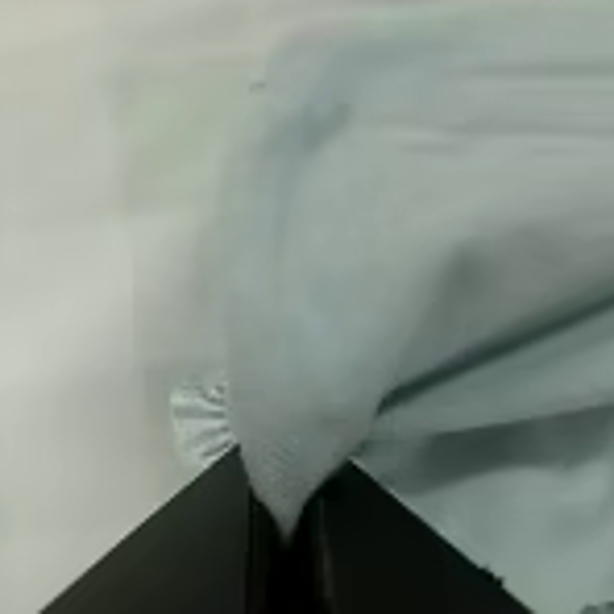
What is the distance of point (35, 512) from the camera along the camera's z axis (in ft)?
0.821

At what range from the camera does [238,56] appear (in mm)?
258

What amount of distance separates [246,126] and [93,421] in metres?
0.085

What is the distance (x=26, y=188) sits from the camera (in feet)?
0.840

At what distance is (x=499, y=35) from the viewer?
25.5 centimetres

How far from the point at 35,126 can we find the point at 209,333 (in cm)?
7.0

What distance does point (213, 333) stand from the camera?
25.2cm

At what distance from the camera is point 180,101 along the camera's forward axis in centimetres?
25.7

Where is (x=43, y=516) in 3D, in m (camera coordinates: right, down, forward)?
(-0.066, 0.053, 0.250)

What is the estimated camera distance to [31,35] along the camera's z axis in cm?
25.8

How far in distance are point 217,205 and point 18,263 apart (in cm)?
5.3

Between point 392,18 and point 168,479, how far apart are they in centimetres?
13.1

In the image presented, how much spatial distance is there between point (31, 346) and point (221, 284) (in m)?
0.051

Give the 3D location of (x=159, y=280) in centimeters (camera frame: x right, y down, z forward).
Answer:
(-3.8, -0.7, 25.4)

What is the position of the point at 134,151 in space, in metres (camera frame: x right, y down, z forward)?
(-0.044, -0.040, 0.257)

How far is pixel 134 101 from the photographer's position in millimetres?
258

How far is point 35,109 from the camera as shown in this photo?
0.257 meters

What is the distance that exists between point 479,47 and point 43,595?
177 mm
